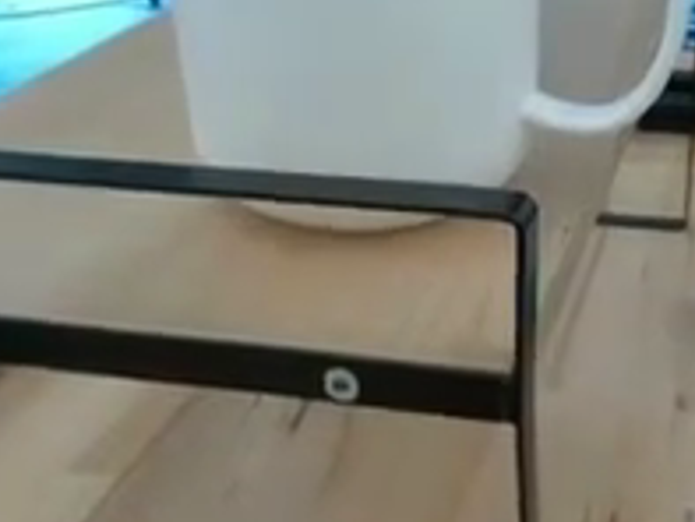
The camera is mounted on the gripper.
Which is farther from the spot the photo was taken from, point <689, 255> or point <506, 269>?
point <689, 255>

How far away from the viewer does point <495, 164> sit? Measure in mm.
285

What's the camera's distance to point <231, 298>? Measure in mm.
251

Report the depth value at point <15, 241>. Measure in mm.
283

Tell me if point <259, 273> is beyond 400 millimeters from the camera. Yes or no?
No

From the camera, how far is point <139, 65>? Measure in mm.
412

